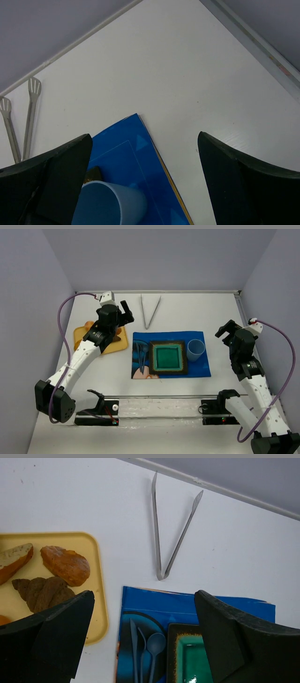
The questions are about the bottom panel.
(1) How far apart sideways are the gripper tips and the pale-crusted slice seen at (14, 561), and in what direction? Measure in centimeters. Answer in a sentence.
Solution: To be in line with the pale-crusted slice seen at (14, 561), the fingertips should slide 21.3 cm to the left.
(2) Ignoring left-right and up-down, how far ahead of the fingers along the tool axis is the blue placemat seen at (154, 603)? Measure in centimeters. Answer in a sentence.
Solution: Measured along the approach axis, the fingertips are short of the blue placemat seen at (154, 603) by 11.4 cm.
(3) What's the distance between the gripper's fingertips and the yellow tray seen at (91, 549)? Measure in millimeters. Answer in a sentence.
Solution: The distance from the fingertips to the yellow tray seen at (91, 549) is 266 mm.
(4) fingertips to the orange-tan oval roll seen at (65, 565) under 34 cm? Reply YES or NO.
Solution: YES.
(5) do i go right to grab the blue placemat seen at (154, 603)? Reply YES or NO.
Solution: YES.
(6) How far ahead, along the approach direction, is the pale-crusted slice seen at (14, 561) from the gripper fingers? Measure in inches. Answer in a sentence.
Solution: The along-axis distance from the fingertips to the pale-crusted slice seen at (14, 561) works out to 4.6 in.
